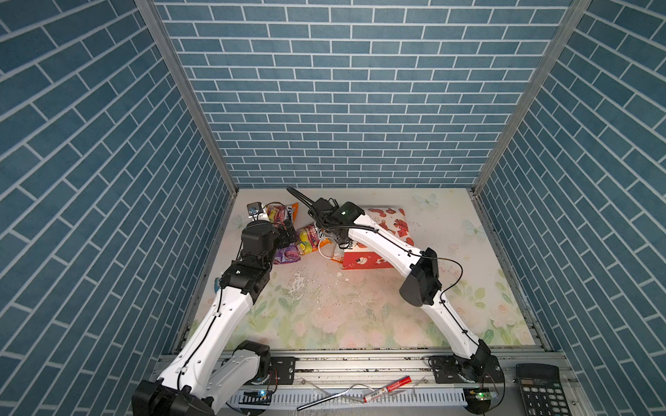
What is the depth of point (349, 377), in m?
0.745
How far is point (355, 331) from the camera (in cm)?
82.8
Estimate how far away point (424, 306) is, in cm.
61.5
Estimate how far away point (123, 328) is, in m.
0.646
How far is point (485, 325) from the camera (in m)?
0.844
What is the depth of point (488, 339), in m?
0.813
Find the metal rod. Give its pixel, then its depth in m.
(341, 394), 0.705 m
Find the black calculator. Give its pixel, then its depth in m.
(541, 393), 0.698 m
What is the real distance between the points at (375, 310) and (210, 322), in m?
0.551
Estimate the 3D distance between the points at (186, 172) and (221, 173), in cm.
25.6
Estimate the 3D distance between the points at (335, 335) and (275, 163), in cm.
77.3
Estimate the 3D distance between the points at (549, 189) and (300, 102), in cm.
90.8
